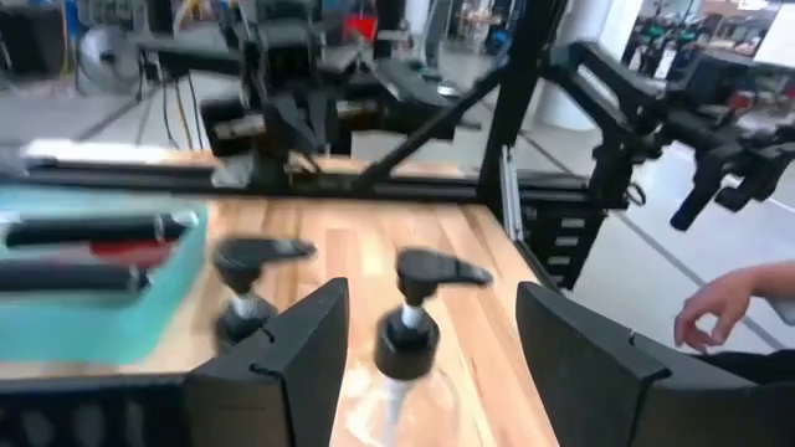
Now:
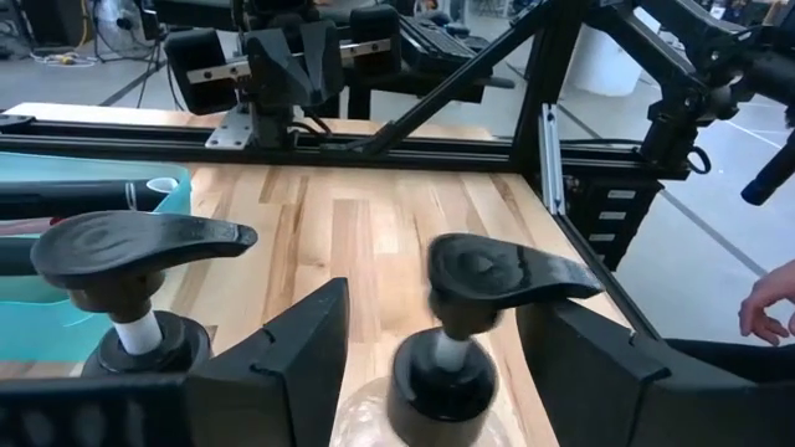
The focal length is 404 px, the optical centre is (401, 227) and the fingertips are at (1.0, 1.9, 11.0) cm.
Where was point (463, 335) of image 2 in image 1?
[417, 302]
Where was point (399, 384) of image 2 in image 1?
[382, 340]
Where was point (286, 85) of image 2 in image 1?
[294, 139]
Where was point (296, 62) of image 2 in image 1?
[304, 123]
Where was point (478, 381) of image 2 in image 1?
[428, 333]
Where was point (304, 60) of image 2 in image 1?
[311, 121]
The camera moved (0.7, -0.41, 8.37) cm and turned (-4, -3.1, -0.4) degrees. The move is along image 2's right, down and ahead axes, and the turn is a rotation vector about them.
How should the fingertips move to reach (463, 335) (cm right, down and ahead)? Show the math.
Same point in image 1: (417, 302)
Lens distortion: small
Without the rotation = (417, 302) rotated by (4, 3.1, 0.4) degrees = (438, 274)
Disparity in y = 274 - 335 = -61 px
Pixels from centre = 274 - 227 = 47 px
Depth = (focal length * move down - pixels from centre * move ahead) / disparity = (404 * (-0.41) - 47 * 8.37) / (-61) = (-165.64 - 393.39) / (-61) = -559.03 / (-61) = 9.2 cm
Right of the camera = (x - centre x) * depth / focal length = (463 - 401) * 9.2 / 404 = 1.4 cm
Down from the camera = (y - centre y) * depth / focal length = (335 - 227) * 9.2 / 404 = 2.5 cm
From the fingertips = (right, down, depth) - fingertips = (1.4, 2.5, 9.2) - (1.0, 1.9, 11.0) = (0.4, 0.6, -1.8) cm
Between the fingers? yes
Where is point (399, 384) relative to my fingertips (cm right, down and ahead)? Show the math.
Same point in image 1: (382, 340)
Lens distortion: small
Without the rotation = (382, 340) rotated by (4, 3.1, 0.4) degrees = (403, 310)
Disparity in y = 310 - 384 = -74 px
Pixels from centre = 310 - 227 = 83 px
Depth = (focal length * move down - pixels from centre * move ahead) / disparity = (404 * (-0.41) - 83 * 8.37) / (-74) = (-165.64 - 694.71) / (-74) = -860.35 / (-74) = 11.6 cm
Right of the camera = (x - centre x) * depth / focal length = (399 - 401) * 11.6 / 404 = -0.1 cm
Down from the camera = (y - centre y) * depth / focal length = (384 - 227) * 11.6 / 404 = 4.5 cm
From the fingertips = (right, down, depth) - fingertips = (-0.1, 4.5, 11.6) - (1.0, 1.9, 11.0) = (-1.1, 2.6, 0.6) cm
Between the fingers? no
